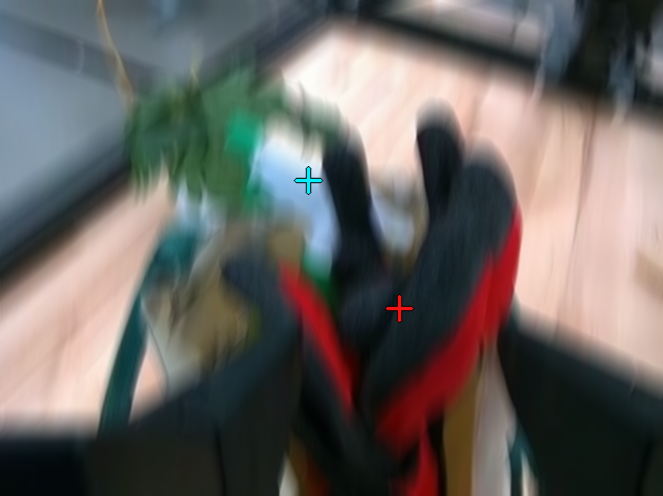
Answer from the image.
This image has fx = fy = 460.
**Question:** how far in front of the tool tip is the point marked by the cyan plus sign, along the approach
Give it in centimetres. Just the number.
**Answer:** 10.6

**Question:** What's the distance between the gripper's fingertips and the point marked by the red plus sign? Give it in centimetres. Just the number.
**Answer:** 4.8

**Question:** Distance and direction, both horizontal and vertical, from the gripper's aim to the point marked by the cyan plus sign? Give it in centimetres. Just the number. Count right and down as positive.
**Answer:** (-3.4, -1.9)

